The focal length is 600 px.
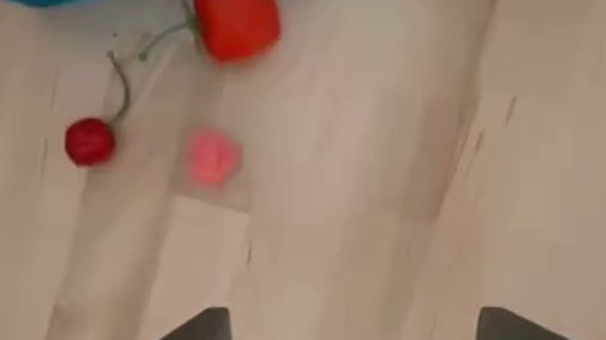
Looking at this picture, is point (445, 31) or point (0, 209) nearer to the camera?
point (445, 31)

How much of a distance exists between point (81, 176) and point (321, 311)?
0.15m

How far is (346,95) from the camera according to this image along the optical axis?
12.13 inches

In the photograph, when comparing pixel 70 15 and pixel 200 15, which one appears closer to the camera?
pixel 200 15

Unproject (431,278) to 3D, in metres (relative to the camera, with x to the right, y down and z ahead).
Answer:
(0.066, 0.056, 0.300)

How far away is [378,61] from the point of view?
12.08 inches

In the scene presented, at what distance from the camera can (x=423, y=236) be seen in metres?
0.30

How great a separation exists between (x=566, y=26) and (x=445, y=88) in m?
0.07

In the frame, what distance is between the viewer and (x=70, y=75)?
0.33 m

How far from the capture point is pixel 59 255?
1.066 ft

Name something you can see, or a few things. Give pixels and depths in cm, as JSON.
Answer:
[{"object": "red strawberry", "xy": [235, 17], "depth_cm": 28.8}, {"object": "cherry", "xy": [88, 143], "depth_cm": 30.9}]

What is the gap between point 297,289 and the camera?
30.9 cm

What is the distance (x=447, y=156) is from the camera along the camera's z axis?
0.30 metres

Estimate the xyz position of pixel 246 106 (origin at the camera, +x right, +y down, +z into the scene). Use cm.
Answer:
(-2.9, -3.2, 31.4)

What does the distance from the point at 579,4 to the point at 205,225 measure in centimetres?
21.8

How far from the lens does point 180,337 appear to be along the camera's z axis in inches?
3.47

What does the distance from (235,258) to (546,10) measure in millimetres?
201
